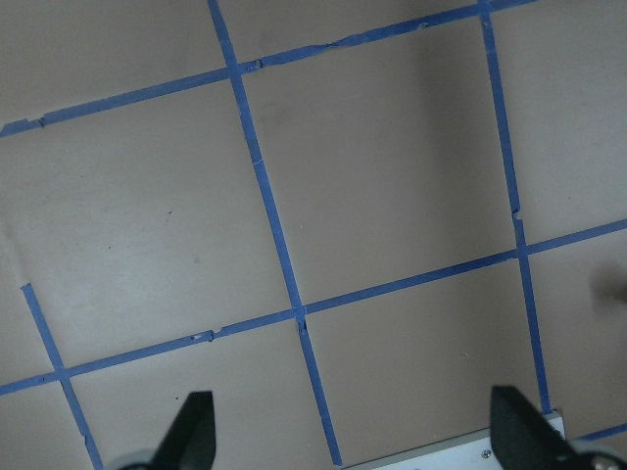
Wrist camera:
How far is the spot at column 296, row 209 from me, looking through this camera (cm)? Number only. 44.5
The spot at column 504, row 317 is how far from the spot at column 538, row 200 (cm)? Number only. 12.8
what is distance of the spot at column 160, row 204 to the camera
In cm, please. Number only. 43.5
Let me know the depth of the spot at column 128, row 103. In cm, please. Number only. 41.4
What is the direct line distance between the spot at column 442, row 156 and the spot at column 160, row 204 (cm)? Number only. 27.6
